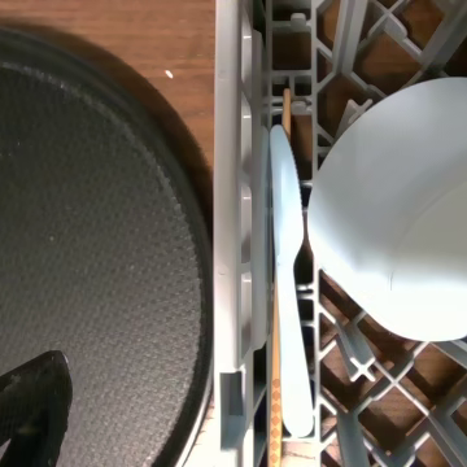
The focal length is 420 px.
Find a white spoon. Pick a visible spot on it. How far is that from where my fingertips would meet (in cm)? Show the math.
Where the fingertips would meet: at (285, 386), depth ≈ 9.5 cm
White spoon: at (288, 228), depth ≈ 23.8 cm
Forward = object depth − fingertip depth = 23.8 − 9.5 = 14.3 cm
Right of the fingertips ≈ 0.1 cm
Down from the fingertips ≈ -3.6 cm
Distance = √(forward² + right² + down²) = √(14.3² + 0.1² + (-3.6)²) = 14.7 cm
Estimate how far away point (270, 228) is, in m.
0.244
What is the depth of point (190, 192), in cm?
26.1
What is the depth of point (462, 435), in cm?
21.2
